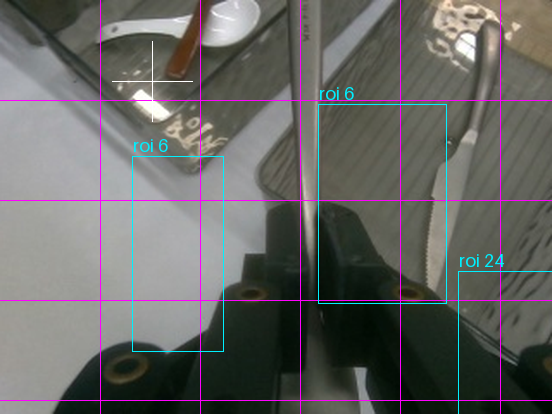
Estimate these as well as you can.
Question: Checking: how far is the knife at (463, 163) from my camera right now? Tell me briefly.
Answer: Depth: 26.8 cm.

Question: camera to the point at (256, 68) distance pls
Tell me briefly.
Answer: About 23.6 cm.

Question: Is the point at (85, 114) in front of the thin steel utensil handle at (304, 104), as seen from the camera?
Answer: No.

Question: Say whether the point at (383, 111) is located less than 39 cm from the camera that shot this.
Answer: Yes.

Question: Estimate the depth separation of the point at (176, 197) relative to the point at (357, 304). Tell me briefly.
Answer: Around 19.2 cm deeper.

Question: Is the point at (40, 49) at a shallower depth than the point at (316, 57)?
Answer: No.

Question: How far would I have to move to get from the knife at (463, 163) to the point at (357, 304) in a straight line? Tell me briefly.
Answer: Best guess: 23.3 cm.

